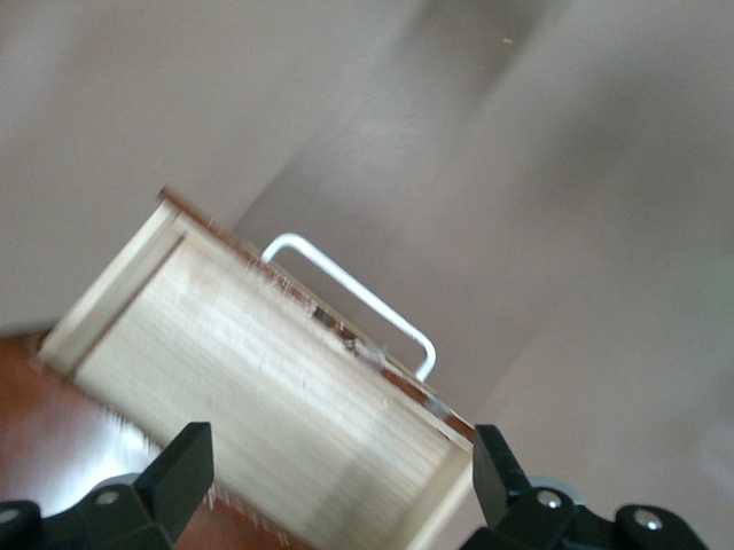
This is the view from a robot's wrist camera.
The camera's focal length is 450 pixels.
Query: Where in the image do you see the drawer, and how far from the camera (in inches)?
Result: 264,378, 15.1 inches
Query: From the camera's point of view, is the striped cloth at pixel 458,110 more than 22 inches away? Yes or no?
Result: not in the image
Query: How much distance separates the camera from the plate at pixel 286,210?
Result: no plate visible
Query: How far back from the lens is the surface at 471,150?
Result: around 20.5 inches
